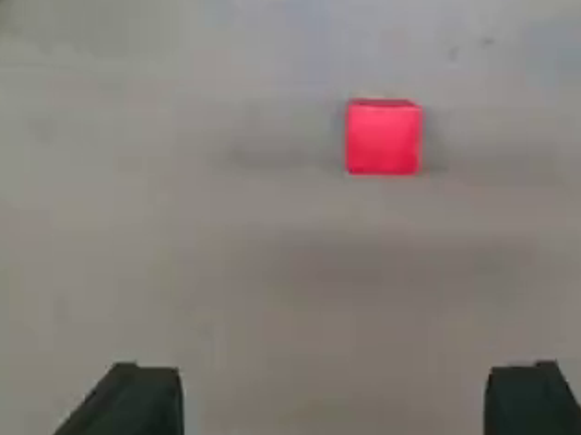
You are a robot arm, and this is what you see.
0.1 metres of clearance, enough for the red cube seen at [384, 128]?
Yes.

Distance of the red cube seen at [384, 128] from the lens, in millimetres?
490

